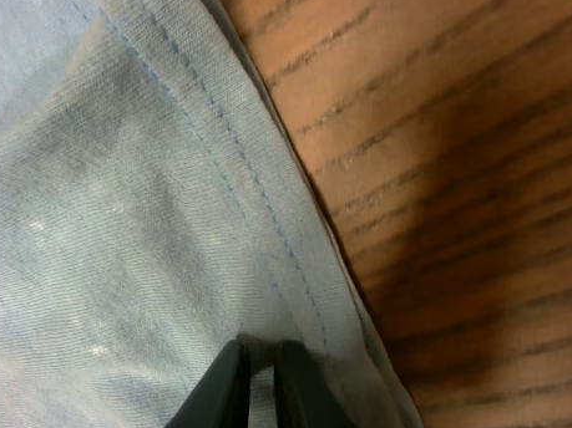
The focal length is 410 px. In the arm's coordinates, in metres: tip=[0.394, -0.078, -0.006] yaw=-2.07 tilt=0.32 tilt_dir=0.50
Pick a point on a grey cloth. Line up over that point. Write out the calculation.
Grey cloth: pixel (99, 235)
Going straight down, the gripper lands at: (261, 359)
Gap right in the picture ≈ -0.043 m
Gap up in the picture ≈ 0.027 m
Picture right, in the arm's axes = (cos(yaw), sin(yaw)) = (cos(-2.07), sin(-2.07)) = (-0.479, -0.878)
Picture up, in the arm's axes = (-sin(yaw), cos(yaw)) = (0.878, -0.479)
Move = gap right * picture right + gap up * picture up = -0.043 * (-0.479, -0.878) + 0.027 * (0.878, -0.479) = (0.044, 0.025) m
New position = tip + move = (0.394, -0.078) + (0.044, 0.025) = (0.438, -0.053) m
Distance to move = sqrt(0.044^2 + 0.025^2) = 0.051 m
Lined up before the move (within 0.02 m)? 0.051 >= 0.02, so no
